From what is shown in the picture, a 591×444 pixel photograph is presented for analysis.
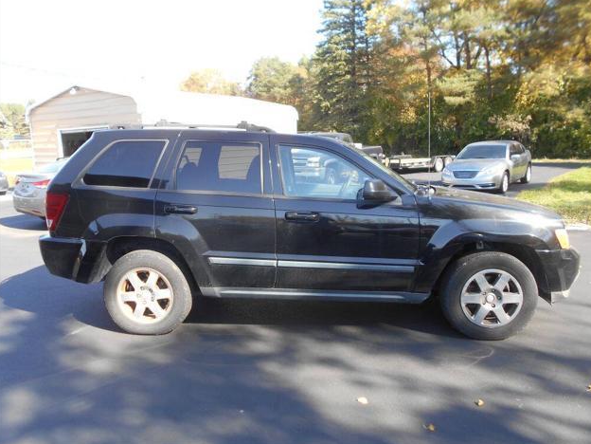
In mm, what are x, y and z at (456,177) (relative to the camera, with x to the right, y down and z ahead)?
(4664, -1279, 13710)

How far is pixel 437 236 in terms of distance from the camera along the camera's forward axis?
4085mm

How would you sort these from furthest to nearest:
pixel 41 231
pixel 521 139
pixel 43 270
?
pixel 521 139
pixel 41 231
pixel 43 270

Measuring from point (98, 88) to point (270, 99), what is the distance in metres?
41.4

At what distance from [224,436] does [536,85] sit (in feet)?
68.5

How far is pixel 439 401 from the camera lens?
3218 millimetres

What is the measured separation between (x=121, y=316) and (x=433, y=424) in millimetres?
2849

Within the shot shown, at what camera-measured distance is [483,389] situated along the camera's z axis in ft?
11.1

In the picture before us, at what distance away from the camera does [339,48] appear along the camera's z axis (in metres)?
36.5

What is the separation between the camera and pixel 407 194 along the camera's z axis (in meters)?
4.17

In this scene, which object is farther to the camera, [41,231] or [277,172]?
[41,231]

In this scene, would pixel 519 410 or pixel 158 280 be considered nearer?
pixel 519 410

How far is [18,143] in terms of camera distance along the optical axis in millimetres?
49462

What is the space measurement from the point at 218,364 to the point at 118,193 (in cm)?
178

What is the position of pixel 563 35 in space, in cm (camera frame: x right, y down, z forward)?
(676, -470, 1191)

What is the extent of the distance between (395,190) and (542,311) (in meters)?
2.16

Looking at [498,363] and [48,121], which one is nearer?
[498,363]

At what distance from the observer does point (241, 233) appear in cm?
417

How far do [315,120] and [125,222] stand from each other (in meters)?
36.2

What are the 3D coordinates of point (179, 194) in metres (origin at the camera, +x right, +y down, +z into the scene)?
(-1.03, -0.24, 4.21)

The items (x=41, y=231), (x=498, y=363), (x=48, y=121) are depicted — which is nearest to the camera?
(x=498, y=363)

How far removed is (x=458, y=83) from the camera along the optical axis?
27.2 metres

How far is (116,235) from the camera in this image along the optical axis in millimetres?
4238
